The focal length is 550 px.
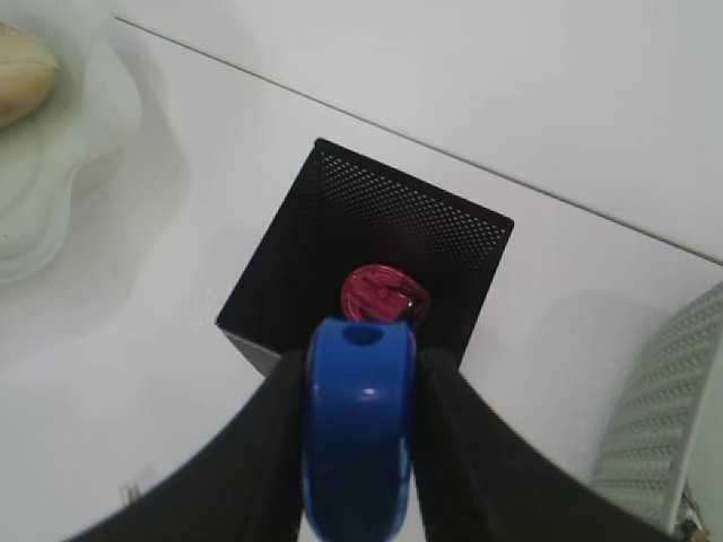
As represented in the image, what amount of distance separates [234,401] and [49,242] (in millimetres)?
108

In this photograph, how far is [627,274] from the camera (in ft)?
0.955

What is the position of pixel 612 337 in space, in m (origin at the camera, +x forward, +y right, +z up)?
(0.279, 0.125, -0.044)

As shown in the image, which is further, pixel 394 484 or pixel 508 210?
pixel 508 210

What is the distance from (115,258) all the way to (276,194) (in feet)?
0.287

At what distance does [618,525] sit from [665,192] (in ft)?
0.957

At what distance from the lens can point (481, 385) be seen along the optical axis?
269mm

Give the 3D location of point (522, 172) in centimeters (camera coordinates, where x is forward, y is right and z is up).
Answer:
(31.1, 8.9, 4.3)

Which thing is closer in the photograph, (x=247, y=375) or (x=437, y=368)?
(x=437, y=368)

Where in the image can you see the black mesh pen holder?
(373, 260)

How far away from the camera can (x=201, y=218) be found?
29.4 centimetres

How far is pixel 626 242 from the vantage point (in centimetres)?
29.7

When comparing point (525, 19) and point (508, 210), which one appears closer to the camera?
point (508, 210)

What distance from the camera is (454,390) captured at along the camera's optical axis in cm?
9.7

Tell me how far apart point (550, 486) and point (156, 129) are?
0.297 m

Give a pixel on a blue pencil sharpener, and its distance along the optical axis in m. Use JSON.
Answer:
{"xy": [358, 422], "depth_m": 0.097}

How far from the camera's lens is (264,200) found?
30.0 centimetres

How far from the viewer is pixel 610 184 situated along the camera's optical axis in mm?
311

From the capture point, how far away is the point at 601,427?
0.264m
